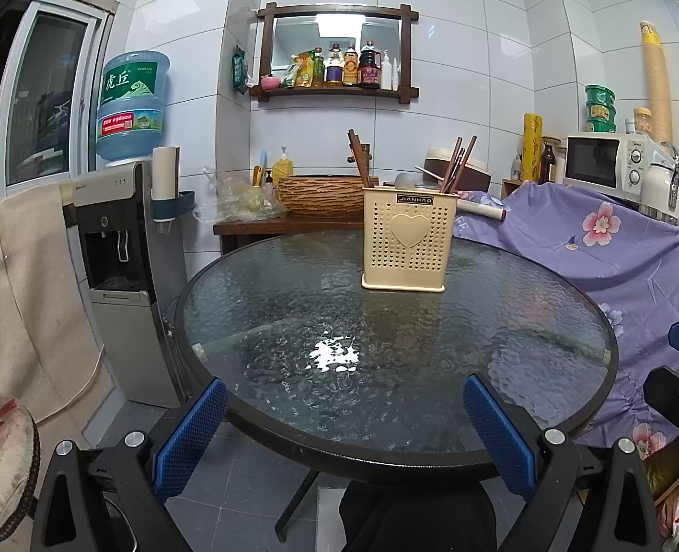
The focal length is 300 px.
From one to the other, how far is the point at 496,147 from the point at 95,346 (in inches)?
80.38

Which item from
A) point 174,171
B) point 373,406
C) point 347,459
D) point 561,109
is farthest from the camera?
point 561,109

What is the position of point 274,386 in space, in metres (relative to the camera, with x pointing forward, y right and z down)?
(0.253, -0.061, 0.101)

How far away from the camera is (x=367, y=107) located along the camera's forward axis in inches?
48.16

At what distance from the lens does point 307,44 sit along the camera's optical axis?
1100 mm

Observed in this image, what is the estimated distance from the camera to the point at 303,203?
0.994 metres

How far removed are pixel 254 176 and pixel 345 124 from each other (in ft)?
1.604

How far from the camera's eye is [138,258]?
776 mm

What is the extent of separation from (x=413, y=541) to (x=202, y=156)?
3.789 feet

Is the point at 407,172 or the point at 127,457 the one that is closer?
the point at 127,457

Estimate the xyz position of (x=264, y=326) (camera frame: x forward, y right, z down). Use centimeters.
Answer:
(35.4, -9.4, 6.2)

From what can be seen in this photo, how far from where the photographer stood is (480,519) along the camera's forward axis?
0.178 m

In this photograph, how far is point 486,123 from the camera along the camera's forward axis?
122.2cm

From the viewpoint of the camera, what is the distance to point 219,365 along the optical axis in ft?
0.908

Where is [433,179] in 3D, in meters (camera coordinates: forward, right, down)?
(1.115, 0.382, -0.397)

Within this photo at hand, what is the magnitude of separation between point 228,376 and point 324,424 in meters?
0.111

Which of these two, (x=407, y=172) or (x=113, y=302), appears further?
(x=407, y=172)

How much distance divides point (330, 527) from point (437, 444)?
0.692 metres

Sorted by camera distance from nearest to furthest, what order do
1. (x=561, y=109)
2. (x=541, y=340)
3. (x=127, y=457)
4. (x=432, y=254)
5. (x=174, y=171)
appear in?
(x=127, y=457)
(x=541, y=340)
(x=432, y=254)
(x=174, y=171)
(x=561, y=109)

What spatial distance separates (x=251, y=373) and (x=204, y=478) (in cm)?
80.7

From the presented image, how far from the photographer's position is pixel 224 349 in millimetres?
305

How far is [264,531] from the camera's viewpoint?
1.900 feet

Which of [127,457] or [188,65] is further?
[188,65]
